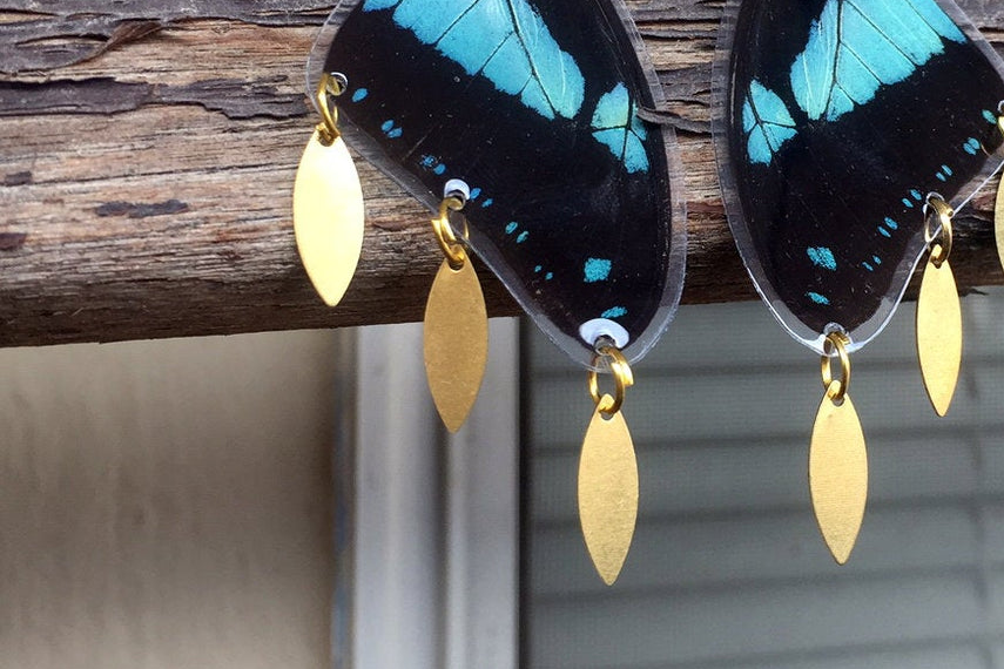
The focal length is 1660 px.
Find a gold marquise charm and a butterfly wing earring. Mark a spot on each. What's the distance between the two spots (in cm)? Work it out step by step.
Gold marquise charm: at (608, 475), depth ≈ 15.5 cm
Butterfly wing earring: at (506, 135), depth ≈ 16.0 cm
Difference in the image plane ≈ 3.3 cm
Depth difference = 16.0 − 15.5 = 0.5 cm
Straight-line distance = √(difference in the image plane² + depth difference²) = √(3.3² + 0.5²) = 3.3 cm
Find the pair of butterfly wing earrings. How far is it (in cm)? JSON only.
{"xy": [597, 149], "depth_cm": 16.1}
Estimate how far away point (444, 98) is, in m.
0.159
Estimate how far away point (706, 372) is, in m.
0.237
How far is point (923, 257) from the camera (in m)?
0.169
